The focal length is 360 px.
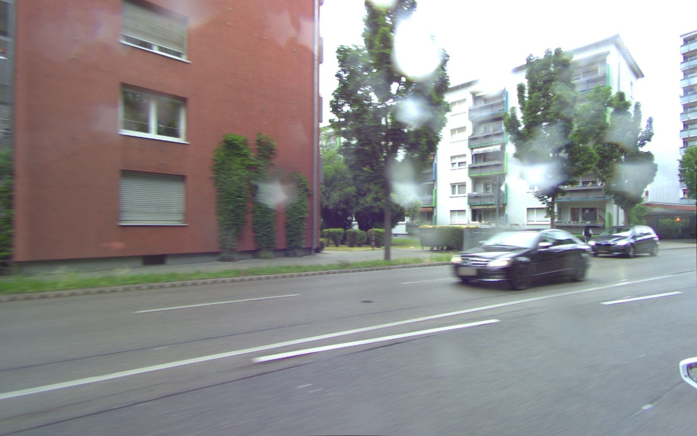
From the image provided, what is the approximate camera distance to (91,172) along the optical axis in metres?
10.7

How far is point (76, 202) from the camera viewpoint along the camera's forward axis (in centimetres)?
1042

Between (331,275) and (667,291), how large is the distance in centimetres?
792

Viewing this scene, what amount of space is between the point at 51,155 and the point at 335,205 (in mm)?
18910

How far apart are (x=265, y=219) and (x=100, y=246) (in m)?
5.52

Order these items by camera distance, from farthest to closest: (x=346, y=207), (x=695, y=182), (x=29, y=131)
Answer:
(x=695, y=182), (x=346, y=207), (x=29, y=131)

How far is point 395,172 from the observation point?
1514cm

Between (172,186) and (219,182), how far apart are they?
1549mm

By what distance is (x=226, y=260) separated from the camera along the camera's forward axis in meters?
12.8

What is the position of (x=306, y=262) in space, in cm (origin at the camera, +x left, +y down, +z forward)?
(151, 139, 1227)

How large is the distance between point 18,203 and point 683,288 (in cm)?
1658

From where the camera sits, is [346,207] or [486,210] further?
[486,210]

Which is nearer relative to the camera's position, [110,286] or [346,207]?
[110,286]

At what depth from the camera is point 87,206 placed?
417 inches

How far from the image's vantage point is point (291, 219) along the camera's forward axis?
1529 centimetres

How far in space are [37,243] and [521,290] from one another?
41.1 ft

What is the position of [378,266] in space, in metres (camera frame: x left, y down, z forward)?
(-0.95, 1.55, 12.55)

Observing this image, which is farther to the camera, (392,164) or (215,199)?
(392,164)

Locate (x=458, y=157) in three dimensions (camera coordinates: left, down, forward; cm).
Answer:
(-1119, -636, 3730)

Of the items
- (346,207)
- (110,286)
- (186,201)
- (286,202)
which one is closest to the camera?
(110,286)

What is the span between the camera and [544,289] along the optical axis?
7.96m

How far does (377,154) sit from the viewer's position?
1508 centimetres

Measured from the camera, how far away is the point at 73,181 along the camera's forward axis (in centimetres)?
1035
